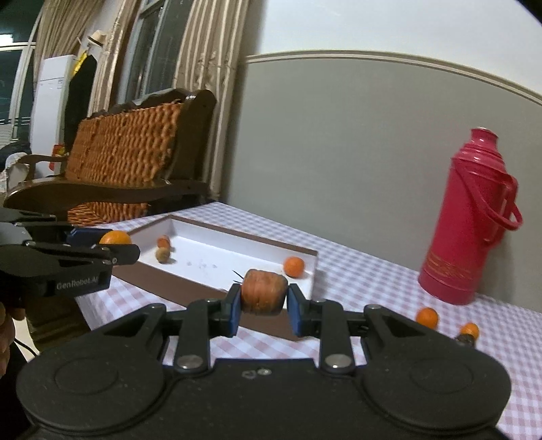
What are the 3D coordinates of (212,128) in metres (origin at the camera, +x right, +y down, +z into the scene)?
(-0.190, -0.361, 0.847)

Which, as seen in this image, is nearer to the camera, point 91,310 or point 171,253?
point 91,310

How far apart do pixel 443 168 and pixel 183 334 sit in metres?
0.664

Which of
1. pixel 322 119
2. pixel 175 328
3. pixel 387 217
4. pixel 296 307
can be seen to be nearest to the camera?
pixel 175 328

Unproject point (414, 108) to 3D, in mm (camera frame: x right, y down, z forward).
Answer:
(385, -310, 514)

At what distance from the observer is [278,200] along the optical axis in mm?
809

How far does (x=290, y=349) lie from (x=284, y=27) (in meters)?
0.966

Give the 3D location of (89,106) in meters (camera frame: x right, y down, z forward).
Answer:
(-1.509, -1.052, 1.598)

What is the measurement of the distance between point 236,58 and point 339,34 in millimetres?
378

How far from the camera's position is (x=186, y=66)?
0.840 meters

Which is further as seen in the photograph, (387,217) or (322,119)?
(322,119)

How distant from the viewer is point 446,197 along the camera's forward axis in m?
0.429

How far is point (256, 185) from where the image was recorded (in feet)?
2.794

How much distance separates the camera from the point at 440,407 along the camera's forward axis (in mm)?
32

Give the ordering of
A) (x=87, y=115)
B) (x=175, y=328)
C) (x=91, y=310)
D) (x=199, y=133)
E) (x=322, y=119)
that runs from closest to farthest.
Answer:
(x=175, y=328)
(x=91, y=310)
(x=322, y=119)
(x=199, y=133)
(x=87, y=115)

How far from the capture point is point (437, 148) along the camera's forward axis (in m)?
0.502

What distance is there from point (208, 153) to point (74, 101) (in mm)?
1847

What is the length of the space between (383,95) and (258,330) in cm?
63.8

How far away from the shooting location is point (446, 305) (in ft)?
1.299

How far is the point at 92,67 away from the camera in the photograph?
1550 millimetres

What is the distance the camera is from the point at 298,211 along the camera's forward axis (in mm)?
772

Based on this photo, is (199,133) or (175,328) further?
(199,133)

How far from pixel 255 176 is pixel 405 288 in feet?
1.930
